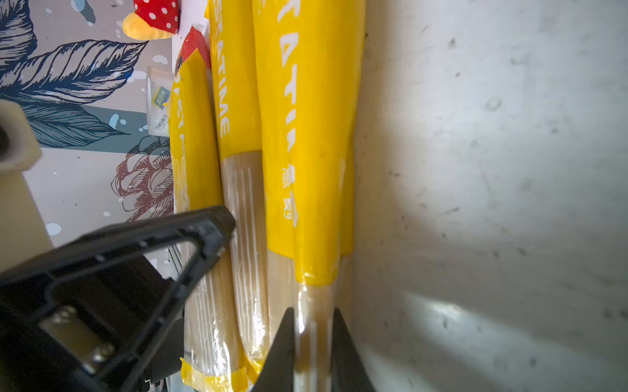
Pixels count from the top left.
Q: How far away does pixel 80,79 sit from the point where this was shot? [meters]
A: approx. 0.424 meters
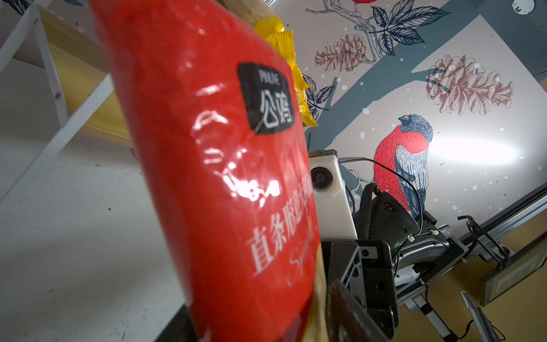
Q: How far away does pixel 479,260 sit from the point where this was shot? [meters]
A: approx. 0.688 meters
